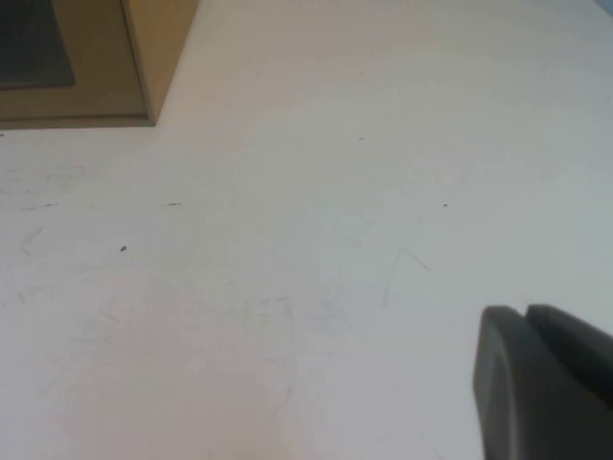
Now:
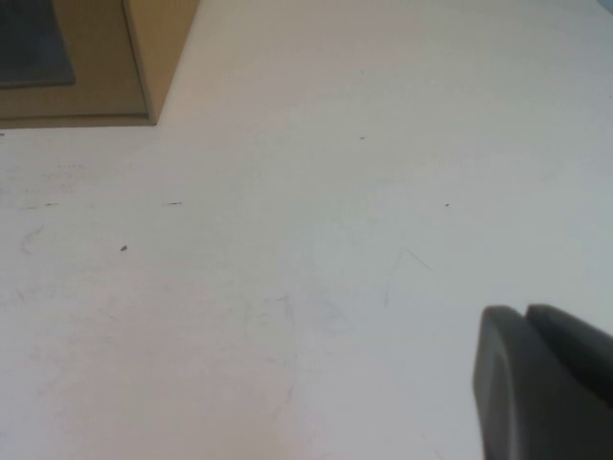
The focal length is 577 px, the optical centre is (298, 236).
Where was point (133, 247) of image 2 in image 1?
[132, 248]
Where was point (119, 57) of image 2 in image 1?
[118, 58]
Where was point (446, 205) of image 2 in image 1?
[445, 206]
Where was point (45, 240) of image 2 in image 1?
[45, 240]
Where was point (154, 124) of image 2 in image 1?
[153, 124]
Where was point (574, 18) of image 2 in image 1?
[571, 20]
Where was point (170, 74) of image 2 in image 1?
[169, 75]
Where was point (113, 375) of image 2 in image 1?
[113, 375]
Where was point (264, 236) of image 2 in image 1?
[264, 237]
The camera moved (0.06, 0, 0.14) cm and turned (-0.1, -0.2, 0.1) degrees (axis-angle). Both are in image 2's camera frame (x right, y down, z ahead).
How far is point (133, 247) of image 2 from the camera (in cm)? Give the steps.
In image 1: (132, 248)
Lens distortion: small
With the camera's turn undone = (132, 248) rotated by (0.1, 0.2, -0.1) degrees = (134, 247)
Disparity in x = 134 - 133 = 1 px, too small to triangulate
Estimated depth ~ 33.7 cm
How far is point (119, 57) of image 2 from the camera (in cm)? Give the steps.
In image 1: (118, 58)
Lens distortion: small
With the camera's turn undone = (118, 58) rotated by (0.1, 0.2, -0.1) degrees = (120, 57)
Disparity in x = 120 - 119 = 1 px, too small to triangulate
Estimated depth ~ 40.1 cm
